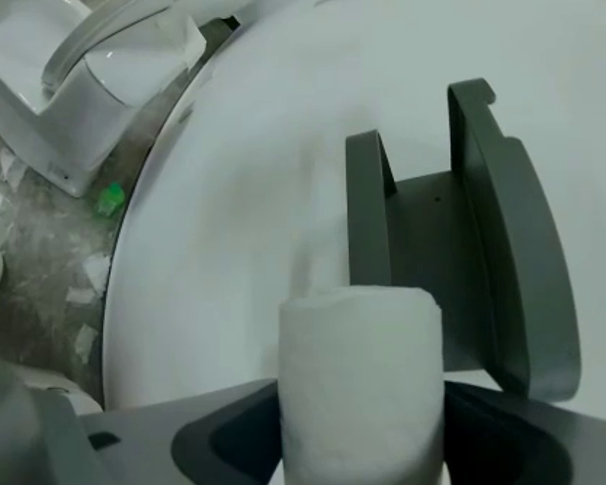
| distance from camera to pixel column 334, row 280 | 20.3 cm |
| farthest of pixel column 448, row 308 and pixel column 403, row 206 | pixel column 403, row 206 |
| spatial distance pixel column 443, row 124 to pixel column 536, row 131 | 9.8 cm |
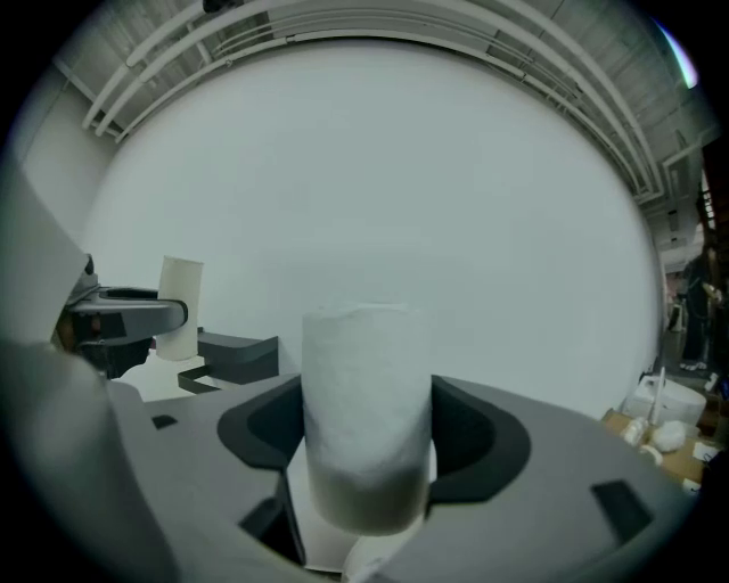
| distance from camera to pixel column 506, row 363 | 25.3 cm |
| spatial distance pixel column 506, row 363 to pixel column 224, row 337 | 48.8 cm |
